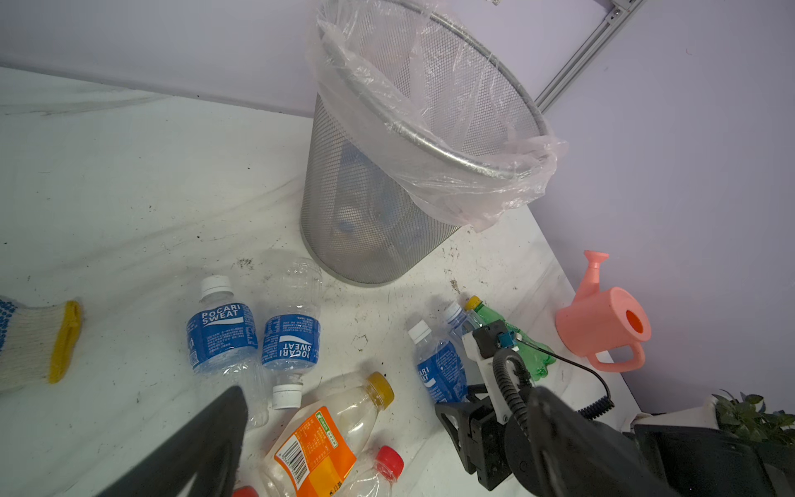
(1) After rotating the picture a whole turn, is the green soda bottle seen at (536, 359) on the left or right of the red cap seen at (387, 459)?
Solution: Right.
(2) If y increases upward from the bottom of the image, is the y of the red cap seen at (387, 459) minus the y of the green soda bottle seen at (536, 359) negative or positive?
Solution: Negative.
